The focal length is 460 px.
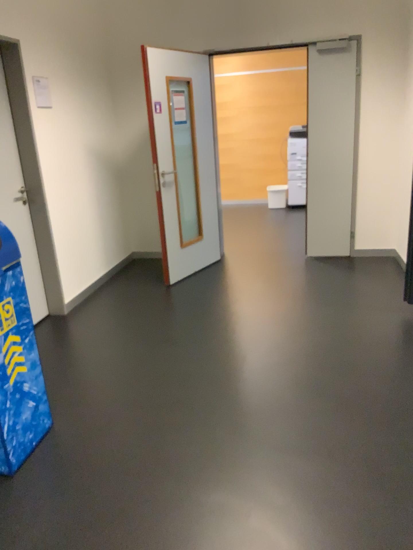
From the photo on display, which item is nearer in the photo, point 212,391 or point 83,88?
point 212,391

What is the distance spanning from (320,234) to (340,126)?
1.05m

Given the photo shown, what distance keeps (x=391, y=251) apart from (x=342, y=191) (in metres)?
0.79

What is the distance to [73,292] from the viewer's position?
3.87 meters

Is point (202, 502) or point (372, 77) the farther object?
point (372, 77)

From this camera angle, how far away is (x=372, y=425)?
2.12 metres

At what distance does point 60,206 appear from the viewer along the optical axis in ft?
11.9

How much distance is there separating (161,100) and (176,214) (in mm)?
999

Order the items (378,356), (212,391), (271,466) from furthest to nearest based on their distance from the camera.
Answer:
1. (378,356)
2. (212,391)
3. (271,466)

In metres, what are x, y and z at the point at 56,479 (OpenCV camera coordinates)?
(-0.63, 0.89, 1.95)

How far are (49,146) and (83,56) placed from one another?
1145mm

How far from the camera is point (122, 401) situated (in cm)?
247

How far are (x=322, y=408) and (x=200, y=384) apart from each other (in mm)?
682

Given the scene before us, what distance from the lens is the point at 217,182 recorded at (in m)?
4.84

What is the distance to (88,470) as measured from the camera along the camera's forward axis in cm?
198

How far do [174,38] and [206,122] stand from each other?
865 mm

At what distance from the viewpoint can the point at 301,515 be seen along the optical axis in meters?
1.68

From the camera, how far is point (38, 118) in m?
3.35

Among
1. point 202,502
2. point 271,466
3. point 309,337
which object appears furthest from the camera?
point 309,337

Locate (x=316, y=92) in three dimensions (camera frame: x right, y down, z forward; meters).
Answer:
(1.03, -1.65, 4.30)

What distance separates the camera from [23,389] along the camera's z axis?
203cm

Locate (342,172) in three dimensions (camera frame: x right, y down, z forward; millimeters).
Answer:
(1332, -949, 4508)

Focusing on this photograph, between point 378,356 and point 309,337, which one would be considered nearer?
point 378,356
